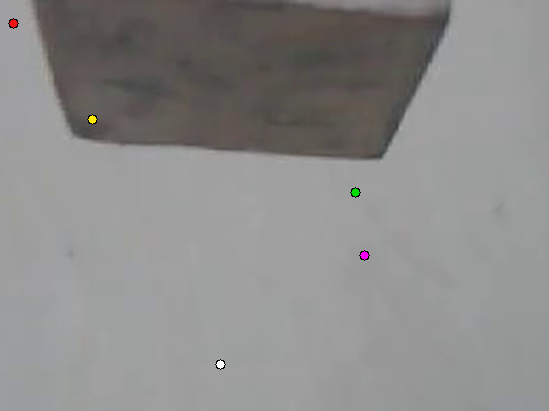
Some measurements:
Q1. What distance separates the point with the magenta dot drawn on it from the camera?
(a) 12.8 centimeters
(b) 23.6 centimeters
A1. (b)

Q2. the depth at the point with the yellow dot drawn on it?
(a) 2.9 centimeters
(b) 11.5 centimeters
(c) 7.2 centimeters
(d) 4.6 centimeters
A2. (b)

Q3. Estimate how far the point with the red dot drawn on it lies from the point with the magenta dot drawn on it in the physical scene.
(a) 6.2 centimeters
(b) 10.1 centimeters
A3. (b)

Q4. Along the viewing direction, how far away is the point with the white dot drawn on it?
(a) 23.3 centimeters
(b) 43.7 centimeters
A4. (a)

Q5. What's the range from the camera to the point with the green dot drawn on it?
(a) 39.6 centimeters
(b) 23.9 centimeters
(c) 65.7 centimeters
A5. (b)

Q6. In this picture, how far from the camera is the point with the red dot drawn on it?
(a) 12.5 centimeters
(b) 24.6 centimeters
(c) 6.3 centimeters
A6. (b)

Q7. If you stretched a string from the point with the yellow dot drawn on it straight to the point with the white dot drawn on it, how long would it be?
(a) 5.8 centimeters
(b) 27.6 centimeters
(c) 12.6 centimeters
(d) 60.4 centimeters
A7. (c)

